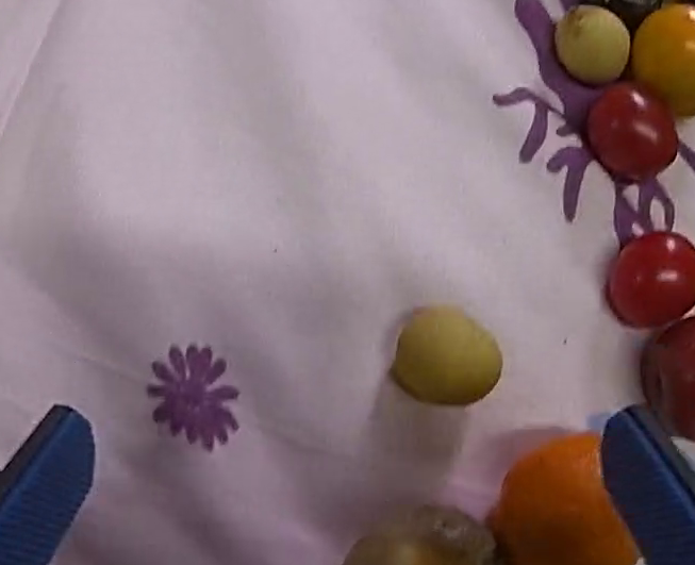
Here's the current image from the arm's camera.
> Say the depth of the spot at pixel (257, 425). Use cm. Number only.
17.1
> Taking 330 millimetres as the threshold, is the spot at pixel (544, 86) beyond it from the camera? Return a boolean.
False
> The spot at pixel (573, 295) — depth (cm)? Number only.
19.8
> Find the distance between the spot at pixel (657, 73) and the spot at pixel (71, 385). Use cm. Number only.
20.6
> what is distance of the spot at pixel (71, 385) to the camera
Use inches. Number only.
6.5
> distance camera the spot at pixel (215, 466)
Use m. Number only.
0.166
